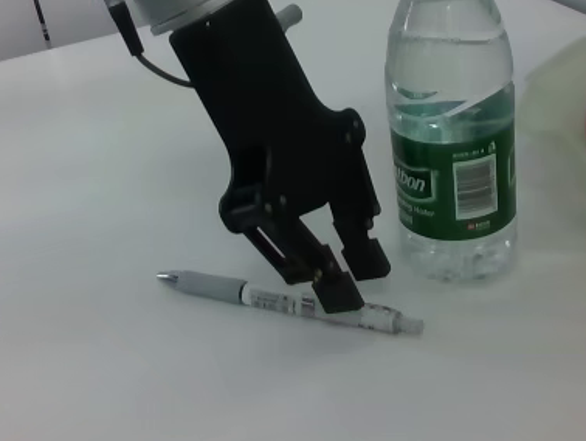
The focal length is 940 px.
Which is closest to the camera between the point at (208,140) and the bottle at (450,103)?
bottle at (450,103)
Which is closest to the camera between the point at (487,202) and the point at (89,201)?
point at (487,202)
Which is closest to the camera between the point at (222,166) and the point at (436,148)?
point at (436,148)
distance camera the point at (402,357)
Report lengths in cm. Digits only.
43.4
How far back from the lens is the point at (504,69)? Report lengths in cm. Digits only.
42.0
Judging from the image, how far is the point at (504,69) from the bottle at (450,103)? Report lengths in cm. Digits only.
2.9
